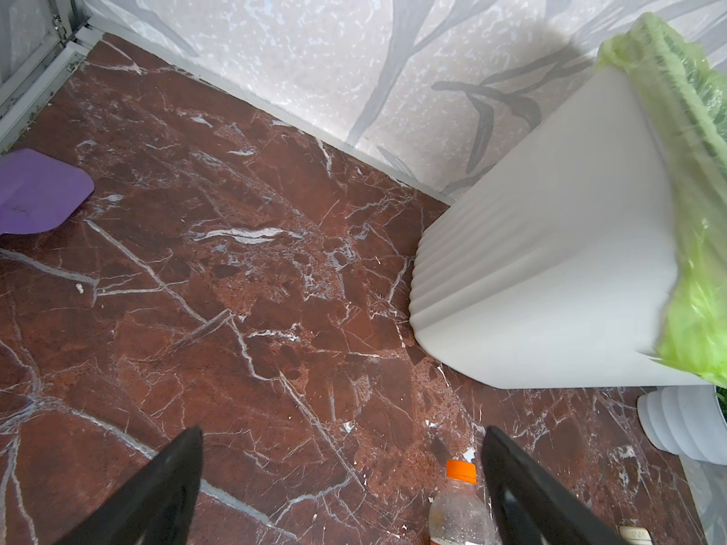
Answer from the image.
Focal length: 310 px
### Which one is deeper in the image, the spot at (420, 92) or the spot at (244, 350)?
the spot at (420, 92)

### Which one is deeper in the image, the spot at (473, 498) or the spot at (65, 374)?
the spot at (473, 498)

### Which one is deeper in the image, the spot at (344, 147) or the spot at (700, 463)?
the spot at (700, 463)

